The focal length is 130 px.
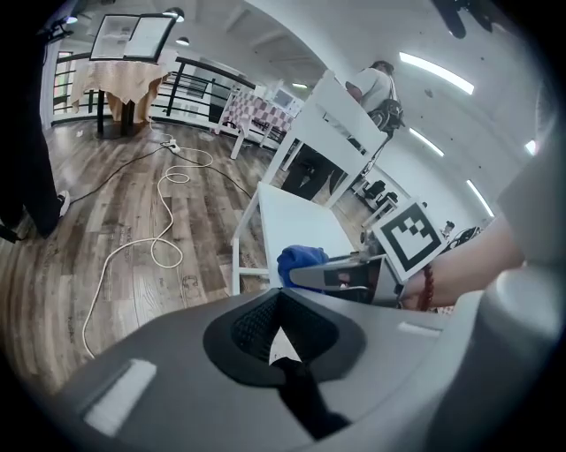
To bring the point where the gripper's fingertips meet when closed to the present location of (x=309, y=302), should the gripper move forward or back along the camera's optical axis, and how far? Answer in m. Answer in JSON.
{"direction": "back", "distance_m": 0.033}

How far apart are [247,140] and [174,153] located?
1581mm

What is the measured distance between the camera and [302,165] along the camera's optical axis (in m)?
1.04

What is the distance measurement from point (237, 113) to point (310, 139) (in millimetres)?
1444

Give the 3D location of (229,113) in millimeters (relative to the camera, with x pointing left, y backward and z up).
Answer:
(649, -1392, 1434)

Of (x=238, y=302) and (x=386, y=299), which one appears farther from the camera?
(x=386, y=299)

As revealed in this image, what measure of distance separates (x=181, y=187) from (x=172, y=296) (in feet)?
2.34

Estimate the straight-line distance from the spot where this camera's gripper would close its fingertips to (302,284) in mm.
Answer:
75

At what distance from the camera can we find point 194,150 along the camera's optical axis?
1188 mm

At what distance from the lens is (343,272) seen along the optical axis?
141mm

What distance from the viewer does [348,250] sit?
1.538 feet

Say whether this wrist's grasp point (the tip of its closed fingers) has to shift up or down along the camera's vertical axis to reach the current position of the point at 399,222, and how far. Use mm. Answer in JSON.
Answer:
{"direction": "up", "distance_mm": 53}

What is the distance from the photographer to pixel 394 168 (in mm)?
3792

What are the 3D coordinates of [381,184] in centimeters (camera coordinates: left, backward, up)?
(-389.0, -422.6, 147.0)

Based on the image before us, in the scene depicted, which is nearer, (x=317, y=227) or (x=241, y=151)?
(x=317, y=227)

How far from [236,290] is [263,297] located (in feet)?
1.67

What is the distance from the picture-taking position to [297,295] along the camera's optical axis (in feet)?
0.29

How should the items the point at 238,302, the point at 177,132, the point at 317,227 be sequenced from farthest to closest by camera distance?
the point at 177,132 > the point at 317,227 > the point at 238,302

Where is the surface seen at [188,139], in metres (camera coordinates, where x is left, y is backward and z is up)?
(1.100, -1.283, 1.012)

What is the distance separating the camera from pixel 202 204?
2.646 feet

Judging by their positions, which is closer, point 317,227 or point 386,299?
point 386,299

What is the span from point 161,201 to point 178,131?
1399 mm

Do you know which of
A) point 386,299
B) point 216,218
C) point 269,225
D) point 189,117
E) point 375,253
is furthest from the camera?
point 189,117

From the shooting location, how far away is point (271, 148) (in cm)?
268.9

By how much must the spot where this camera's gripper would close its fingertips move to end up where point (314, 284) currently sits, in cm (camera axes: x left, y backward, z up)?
(-3.8, -5.1, -2.8)

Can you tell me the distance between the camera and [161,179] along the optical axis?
2.414 feet

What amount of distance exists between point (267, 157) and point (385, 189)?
15.436ft
